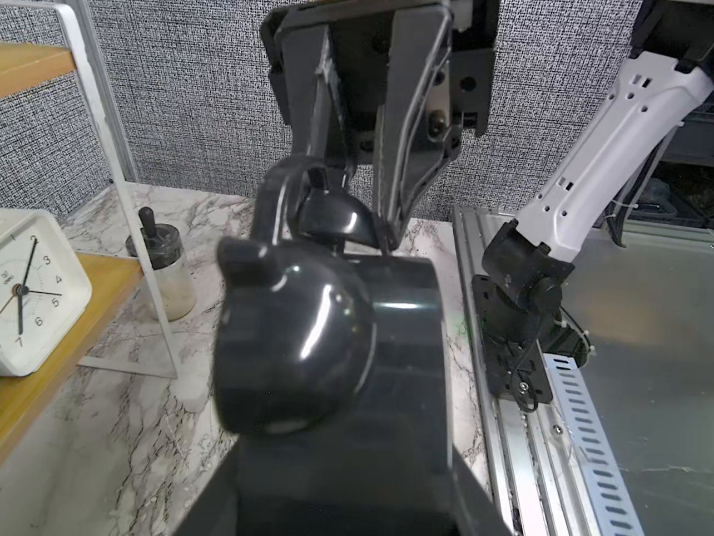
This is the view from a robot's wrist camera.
The fingertips would draw even with the small white square clock at pixel (0, 271) after a forward move of 13.6 centimetres.
I need to move sideways to line up with the small white square clock at pixel (0, 271), and the move is 21.1 centimetres to the left.
